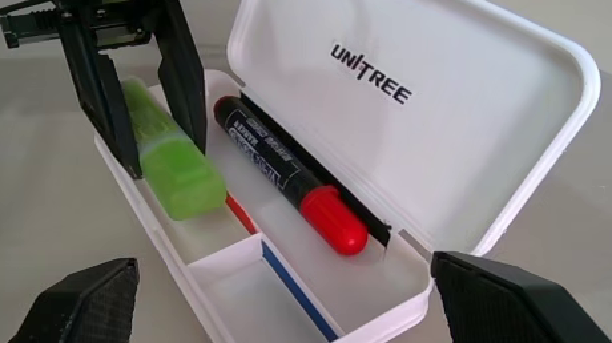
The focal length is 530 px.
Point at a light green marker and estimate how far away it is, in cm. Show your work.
Position in the image: (182, 178)
Edges: (142, 164), (185, 135)
Size in pixels = √((185 - 142)² + (164 - 135)²) = 52 px
True size ≈ 2.3 cm
Distance from the camera = focal length · true size / size in pixels = 530 · 2.3 / 52 = 23.4 cm
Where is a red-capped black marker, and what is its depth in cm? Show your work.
Position in the image: (319, 202)
Edges: (277, 187), (301, 164)
Size in pixels = √((301 - 277)² + (187 - 164)²) = 33 px
True size ≈ 1.6 cm
Distance from the camera = focal length · true size / size in pixels = 530 · 1.6 / 33 = 25.7 cm
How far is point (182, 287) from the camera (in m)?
0.225
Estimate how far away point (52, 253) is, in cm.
25.2
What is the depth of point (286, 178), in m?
0.253
